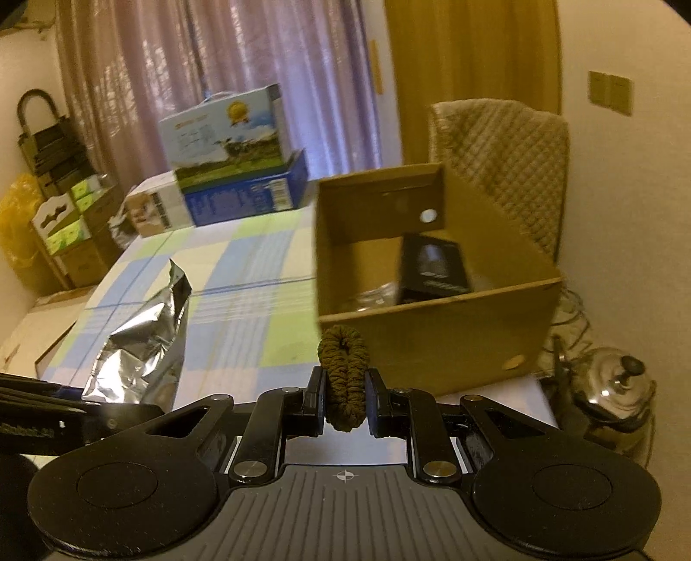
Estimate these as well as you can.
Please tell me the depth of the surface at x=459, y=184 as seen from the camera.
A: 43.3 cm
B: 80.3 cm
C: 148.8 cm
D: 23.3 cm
A

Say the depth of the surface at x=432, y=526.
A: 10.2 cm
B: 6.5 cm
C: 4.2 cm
C

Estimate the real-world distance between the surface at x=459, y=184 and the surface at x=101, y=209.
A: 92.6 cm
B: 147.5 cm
B

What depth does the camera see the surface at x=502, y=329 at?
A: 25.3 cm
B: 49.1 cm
A

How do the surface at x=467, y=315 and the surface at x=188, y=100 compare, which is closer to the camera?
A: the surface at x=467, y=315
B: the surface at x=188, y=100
A

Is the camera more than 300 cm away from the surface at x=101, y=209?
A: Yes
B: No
B

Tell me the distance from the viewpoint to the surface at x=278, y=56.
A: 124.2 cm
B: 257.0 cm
A

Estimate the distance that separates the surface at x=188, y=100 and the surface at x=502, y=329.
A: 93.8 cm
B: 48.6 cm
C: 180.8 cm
C

